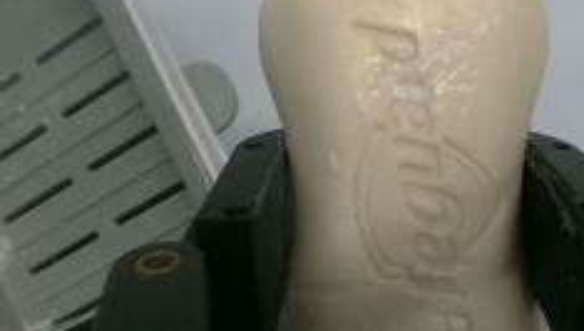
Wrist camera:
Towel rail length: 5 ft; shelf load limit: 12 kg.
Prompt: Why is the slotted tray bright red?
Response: It isn't red; it's grey.

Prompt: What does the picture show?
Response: A cream bar of soap with raised lettering sits between dark gripper jaws, with a grey slotted tray to the left.

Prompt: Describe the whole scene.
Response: A glossy cream soap bar with moulded lettering sits between two black gripper jaws. To the left is a grey tray with rows of slots and a rounded tab on its side. The surface behind them is a plain pale bluish grey.

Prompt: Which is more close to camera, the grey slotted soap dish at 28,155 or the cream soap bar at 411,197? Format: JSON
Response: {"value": "cream soap bar"}

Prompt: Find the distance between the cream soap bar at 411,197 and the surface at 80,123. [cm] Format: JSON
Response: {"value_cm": 10.4}

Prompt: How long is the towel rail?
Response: 5 ft

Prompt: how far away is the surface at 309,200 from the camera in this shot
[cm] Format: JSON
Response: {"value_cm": 8.1}

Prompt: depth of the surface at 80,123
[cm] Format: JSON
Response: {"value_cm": 14.9}

